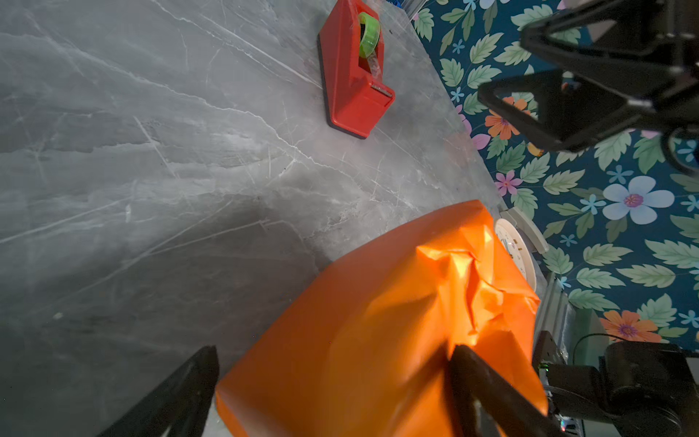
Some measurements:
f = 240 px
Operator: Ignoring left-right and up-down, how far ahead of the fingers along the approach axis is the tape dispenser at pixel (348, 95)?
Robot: roughly 9.8 in
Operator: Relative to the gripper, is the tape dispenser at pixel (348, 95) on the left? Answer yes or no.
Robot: no
